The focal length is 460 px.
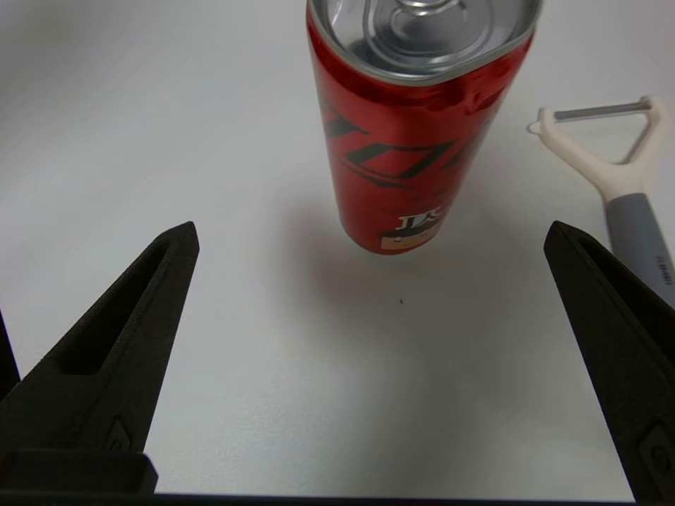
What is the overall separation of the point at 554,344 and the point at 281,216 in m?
0.157

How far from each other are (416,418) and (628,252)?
0.134m

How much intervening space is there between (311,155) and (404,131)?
0.489 feet

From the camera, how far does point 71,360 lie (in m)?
0.078

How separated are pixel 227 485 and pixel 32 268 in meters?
0.159

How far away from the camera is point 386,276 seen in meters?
0.242

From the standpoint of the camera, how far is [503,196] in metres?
0.252

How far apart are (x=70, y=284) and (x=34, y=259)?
27mm

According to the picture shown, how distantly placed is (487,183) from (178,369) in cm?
19.3

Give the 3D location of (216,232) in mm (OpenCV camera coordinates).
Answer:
(-67, -11, 251)

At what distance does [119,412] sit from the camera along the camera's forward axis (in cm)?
7.7

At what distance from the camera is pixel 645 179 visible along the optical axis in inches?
9.65

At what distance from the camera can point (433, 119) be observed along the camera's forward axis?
0.114 meters

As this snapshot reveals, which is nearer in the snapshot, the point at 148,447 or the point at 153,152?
the point at 148,447

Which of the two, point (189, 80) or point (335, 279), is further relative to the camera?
point (189, 80)

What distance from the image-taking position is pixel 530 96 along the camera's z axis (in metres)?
0.267

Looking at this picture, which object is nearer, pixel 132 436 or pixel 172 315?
pixel 132 436

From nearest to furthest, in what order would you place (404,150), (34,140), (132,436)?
(132,436) → (404,150) → (34,140)

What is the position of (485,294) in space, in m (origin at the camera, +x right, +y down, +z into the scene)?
(0.077, 0.022, 0.239)

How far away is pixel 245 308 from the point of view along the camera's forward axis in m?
0.240

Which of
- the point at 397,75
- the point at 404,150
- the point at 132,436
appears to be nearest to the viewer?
the point at 132,436

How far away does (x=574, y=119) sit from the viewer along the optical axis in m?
0.260

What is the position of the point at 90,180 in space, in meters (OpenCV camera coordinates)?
(-0.144, -0.042, 0.262)
